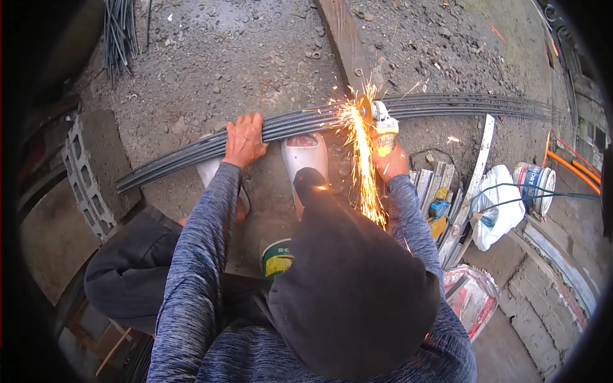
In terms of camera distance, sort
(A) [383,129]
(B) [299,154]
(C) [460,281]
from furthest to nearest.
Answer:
(C) [460,281], (B) [299,154], (A) [383,129]

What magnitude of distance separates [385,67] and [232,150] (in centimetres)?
51.6

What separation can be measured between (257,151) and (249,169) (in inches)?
5.44

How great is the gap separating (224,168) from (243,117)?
140mm

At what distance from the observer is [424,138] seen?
62.7 cm

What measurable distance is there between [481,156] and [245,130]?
82.8cm

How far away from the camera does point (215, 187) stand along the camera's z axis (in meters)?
0.350

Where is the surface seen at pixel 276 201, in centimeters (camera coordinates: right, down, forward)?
(-12.8, 2.9, 61.9)

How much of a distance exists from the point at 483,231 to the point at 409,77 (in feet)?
2.139

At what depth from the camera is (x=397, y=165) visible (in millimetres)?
448

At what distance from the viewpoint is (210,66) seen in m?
0.418

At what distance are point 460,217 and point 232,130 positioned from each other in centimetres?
85.9

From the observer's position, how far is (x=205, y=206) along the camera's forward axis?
1.023ft

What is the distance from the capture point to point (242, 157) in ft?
1.403

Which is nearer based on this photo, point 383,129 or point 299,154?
point 383,129

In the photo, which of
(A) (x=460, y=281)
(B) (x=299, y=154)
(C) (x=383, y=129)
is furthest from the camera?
(A) (x=460, y=281)

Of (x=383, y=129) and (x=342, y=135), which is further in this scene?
(x=342, y=135)

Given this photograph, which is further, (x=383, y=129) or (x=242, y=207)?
(x=242, y=207)

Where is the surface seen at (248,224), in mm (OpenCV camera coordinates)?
(-235, 109, 636)

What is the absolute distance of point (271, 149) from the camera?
1.806 feet

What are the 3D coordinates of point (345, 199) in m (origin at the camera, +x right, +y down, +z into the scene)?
(0.094, 0.024, 0.652)

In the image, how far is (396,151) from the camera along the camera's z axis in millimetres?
455

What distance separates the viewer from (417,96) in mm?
552
